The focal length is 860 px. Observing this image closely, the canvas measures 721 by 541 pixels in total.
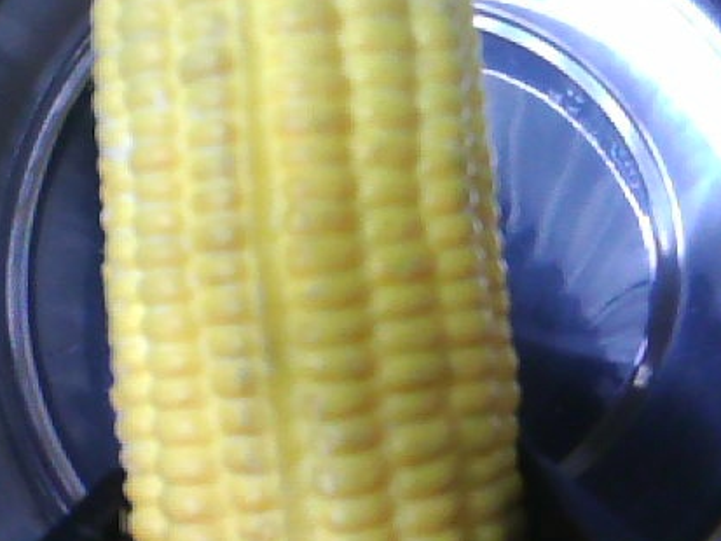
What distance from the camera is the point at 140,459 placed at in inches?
3.56

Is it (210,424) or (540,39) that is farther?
(540,39)

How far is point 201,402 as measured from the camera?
8.8 centimetres

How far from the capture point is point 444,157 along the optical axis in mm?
93

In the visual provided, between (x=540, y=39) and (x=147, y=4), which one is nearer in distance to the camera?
(x=147, y=4)

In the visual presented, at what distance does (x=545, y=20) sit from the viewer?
0.667ft

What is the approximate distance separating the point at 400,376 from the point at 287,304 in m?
0.01

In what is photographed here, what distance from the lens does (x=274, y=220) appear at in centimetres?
8.7

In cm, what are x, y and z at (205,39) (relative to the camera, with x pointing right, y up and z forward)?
(-1.6, 2.4, 8.9)

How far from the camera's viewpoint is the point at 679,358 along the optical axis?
0.19 metres

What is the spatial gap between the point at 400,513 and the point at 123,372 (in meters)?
0.03

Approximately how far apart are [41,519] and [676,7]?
0.17m

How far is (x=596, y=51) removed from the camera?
200mm

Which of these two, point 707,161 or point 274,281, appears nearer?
point 274,281

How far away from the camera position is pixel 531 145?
0.20 m

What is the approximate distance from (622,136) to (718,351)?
0.05 metres

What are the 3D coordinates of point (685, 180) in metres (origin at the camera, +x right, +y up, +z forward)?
(0.070, 0.019, 0.193)

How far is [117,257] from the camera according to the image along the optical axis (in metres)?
0.09

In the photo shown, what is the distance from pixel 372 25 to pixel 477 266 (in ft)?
0.09

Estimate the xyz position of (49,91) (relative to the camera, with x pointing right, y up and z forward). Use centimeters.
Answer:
(-7.0, 4.0, 19.2)
